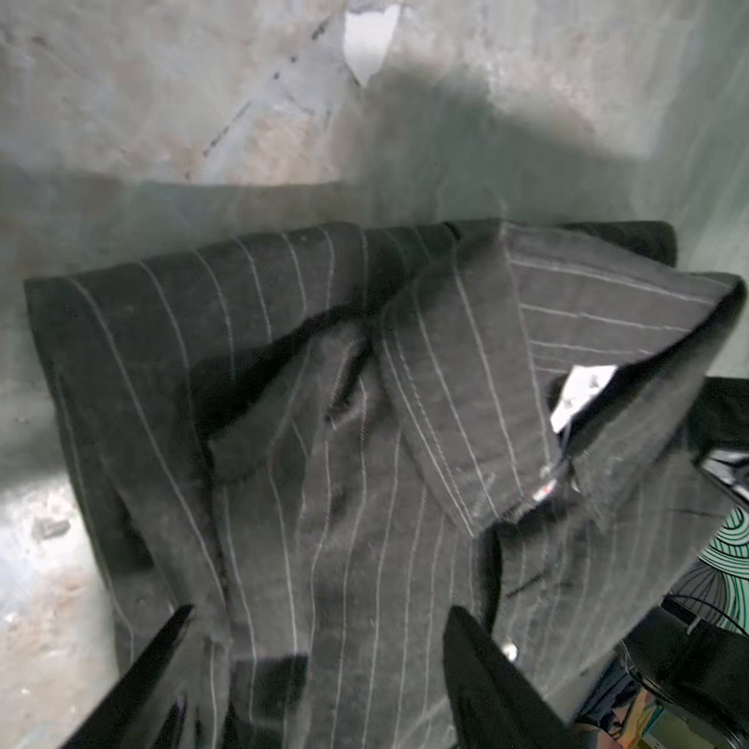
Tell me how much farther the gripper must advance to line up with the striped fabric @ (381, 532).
The remaining forward travel before the fingers are even with the striped fabric @ (381, 532) is 4.5 cm.
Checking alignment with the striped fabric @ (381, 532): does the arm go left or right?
Horizontally, the striped fabric @ (381, 532) is offset from the gripper to the right.
